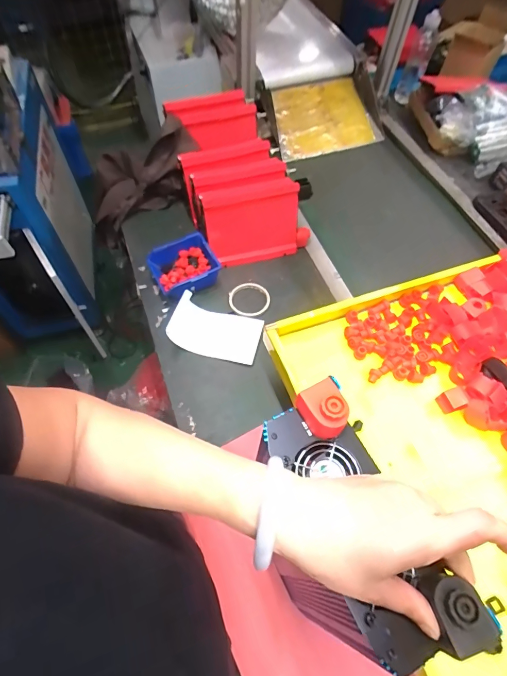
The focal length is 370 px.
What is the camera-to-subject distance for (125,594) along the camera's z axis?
22.3 centimetres

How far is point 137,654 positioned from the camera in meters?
0.205

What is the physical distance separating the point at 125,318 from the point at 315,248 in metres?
0.902

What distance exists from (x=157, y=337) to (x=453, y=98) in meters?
0.963

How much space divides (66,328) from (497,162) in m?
1.440

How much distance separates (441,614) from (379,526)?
7.1 cm

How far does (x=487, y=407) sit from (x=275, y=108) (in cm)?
92.3

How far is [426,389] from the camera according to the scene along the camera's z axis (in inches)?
23.49

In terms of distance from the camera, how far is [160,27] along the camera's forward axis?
1.089 metres

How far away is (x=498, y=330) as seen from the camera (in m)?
0.602

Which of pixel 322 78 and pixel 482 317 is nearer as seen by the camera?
pixel 482 317

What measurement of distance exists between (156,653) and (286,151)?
1.072m

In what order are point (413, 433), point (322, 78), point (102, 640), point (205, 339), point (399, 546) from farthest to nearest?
point (322, 78) → point (205, 339) → point (413, 433) → point (399, 546) → point (102, 640)

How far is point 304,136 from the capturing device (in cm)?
105.1

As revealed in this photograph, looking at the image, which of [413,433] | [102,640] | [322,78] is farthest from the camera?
[322,78]

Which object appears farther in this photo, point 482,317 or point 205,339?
point 205,339

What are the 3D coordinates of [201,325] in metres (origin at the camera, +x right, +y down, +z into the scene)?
(-0.106, -0.025, 0.762)

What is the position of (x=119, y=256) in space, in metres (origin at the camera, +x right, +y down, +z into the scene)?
(-0.562, -0.343, 1.570)

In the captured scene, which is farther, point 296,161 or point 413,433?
point 296,161

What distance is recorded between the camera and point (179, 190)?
2.972 ft

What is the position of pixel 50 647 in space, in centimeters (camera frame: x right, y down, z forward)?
(-9.3, 14.2, 17.1)

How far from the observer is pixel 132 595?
8.99 inches

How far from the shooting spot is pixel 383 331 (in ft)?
2.049
